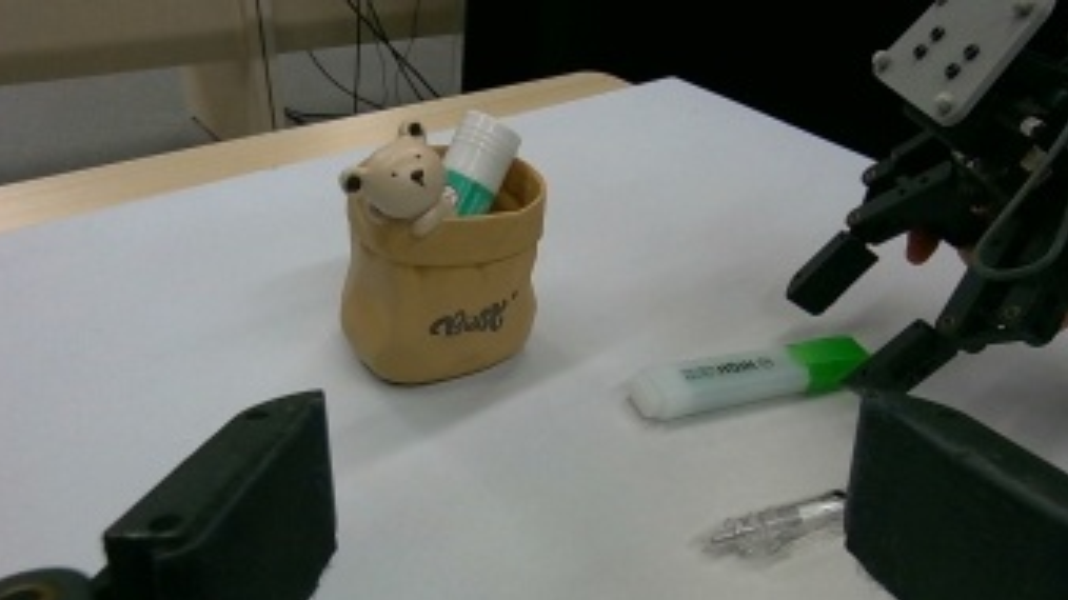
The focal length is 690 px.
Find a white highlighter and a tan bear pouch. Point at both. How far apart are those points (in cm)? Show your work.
White highlighter: at (696, 386), depth ≈ 28.9 cm
Tan bear pouch: at (437, 292), depth ≈ 26.0 cm
Difference across the image ≈ 11.1 cm
Depth difference = 28.9 - 26.0 = 2.9 cm
Total distance = √(difference across the image² + depth difference²) = √(11.1² + 2.9²) = 11.5 cm
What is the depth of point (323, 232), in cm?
37.5
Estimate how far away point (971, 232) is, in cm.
29.3
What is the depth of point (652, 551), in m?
0.24
